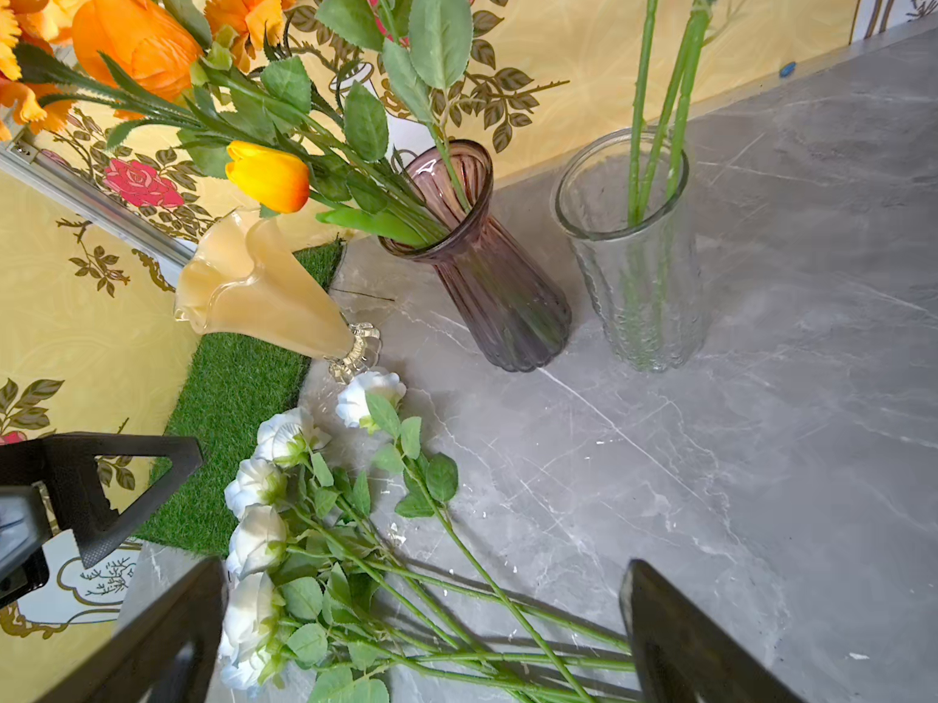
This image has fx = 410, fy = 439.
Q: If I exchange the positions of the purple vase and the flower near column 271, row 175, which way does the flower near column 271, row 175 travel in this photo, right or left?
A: right
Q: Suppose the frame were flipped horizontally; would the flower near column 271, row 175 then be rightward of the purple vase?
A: yes
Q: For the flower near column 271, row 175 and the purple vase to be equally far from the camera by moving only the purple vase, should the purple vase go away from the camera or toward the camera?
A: toward the camera
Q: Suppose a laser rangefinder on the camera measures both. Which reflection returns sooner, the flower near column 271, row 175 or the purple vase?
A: the flower
